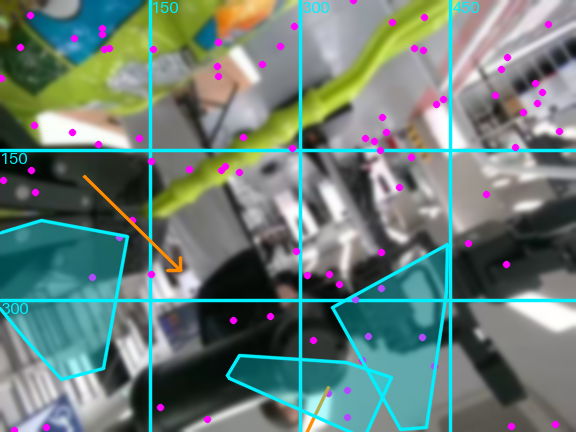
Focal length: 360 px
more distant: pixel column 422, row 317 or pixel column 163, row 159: Pixel column 422, row 317.
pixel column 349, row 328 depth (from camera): 14.0 inches.
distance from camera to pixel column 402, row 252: 13.5 inches.
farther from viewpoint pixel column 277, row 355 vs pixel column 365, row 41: Pixel column 365, row 41.
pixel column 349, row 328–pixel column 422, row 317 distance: 180.6 inches.
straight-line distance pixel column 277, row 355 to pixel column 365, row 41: 97.6 inches.
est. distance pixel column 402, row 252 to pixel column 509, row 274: 3.5 inches.
